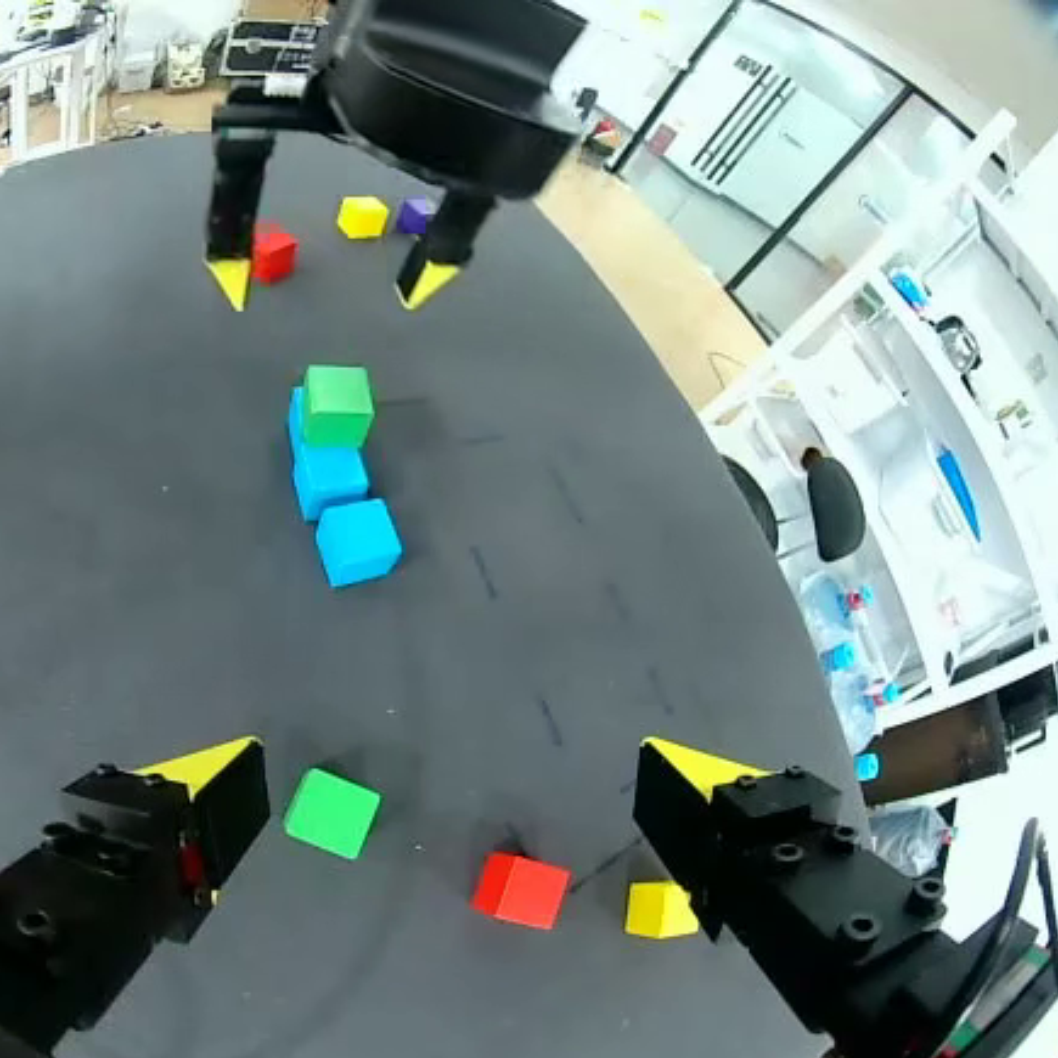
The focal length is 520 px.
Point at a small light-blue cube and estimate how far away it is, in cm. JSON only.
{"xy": [361, 546], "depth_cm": 23.2}
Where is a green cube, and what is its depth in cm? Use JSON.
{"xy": [334, 808], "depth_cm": 18.0}
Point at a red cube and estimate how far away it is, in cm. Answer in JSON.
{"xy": [521, 888], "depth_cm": 19.2}
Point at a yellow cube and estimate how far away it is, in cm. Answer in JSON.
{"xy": [657, 905], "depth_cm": 21.7}
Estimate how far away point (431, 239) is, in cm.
21.4
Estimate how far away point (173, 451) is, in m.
0.242
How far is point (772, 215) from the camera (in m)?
2.210
